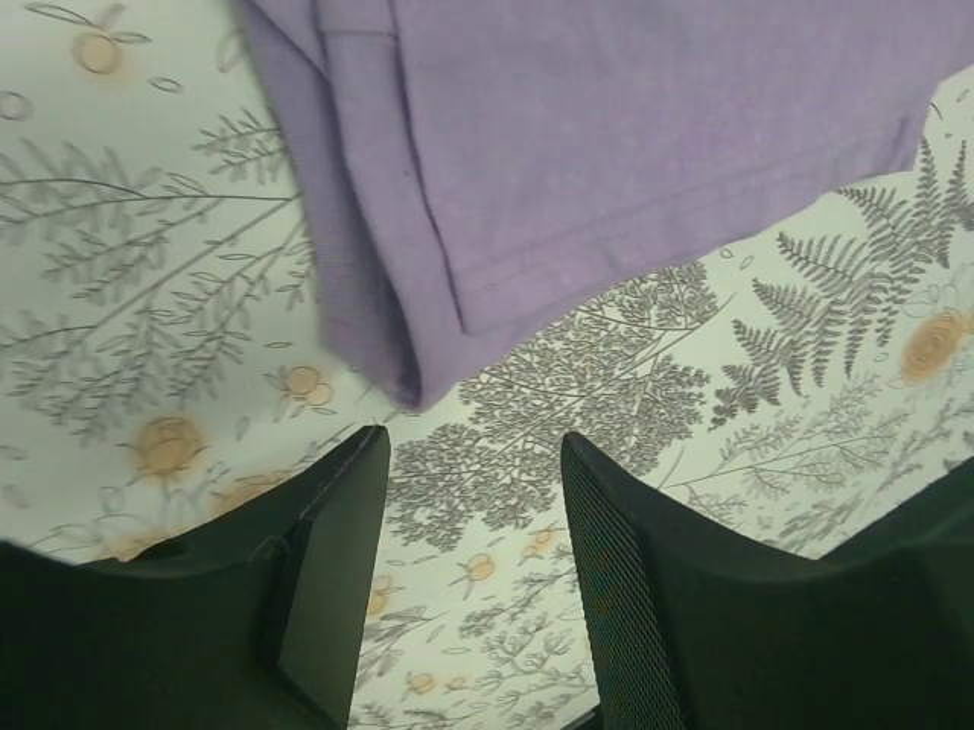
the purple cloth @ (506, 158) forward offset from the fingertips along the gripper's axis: 6.6 centimeters
